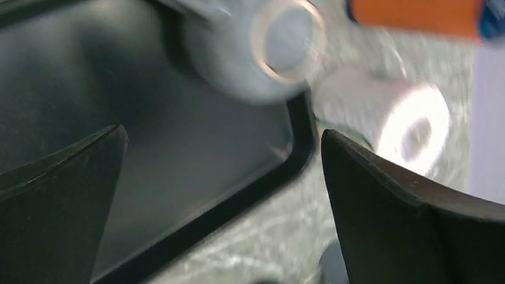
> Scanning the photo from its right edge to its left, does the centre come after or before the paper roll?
After
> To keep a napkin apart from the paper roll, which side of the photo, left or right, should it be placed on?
Left
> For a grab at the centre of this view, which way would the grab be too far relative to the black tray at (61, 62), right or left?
Right
